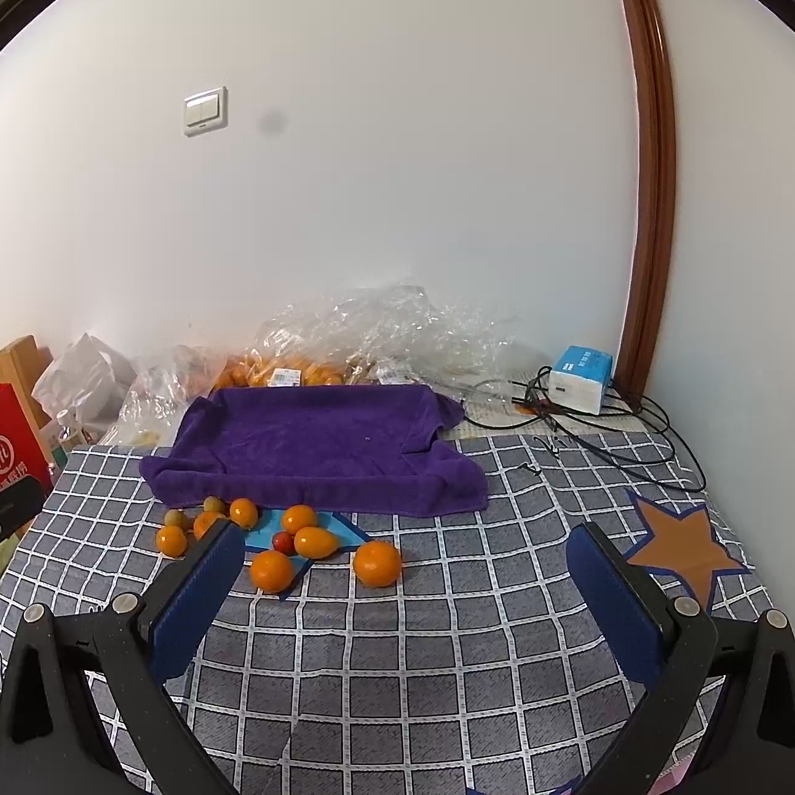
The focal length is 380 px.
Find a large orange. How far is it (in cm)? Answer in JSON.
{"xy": [375, 563], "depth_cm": 30.0}
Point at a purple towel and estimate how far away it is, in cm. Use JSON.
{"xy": [338, 449], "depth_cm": 46.9}
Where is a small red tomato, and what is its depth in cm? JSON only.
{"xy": [280, 540], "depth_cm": 33.0}
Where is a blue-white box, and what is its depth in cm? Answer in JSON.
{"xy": [581, 374], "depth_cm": 53.4}
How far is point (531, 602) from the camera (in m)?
0.28
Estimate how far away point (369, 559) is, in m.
0.30
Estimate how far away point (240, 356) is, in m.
0.64
